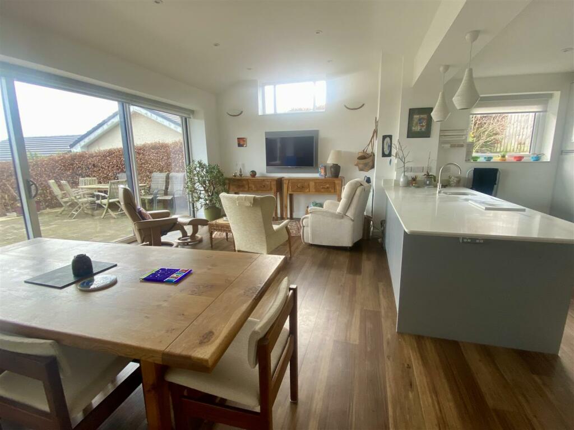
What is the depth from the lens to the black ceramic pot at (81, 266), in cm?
124.8
